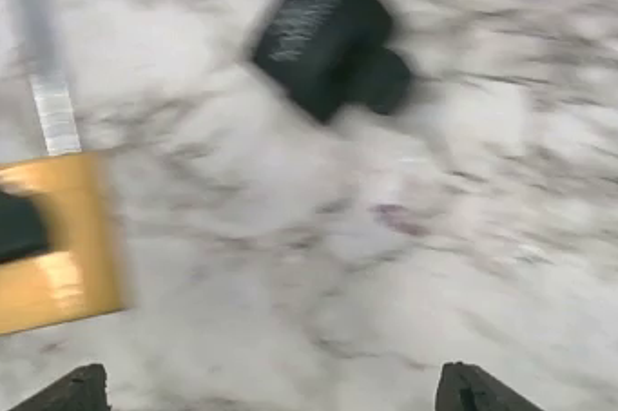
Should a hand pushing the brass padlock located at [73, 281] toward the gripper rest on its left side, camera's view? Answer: yes
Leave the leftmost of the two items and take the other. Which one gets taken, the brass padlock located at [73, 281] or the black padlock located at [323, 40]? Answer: the black padlock
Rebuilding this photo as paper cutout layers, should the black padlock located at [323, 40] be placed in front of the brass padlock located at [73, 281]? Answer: no
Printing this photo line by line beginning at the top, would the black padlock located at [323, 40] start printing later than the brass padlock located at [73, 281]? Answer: no
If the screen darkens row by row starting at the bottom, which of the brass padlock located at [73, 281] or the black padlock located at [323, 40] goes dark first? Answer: the brass padlock
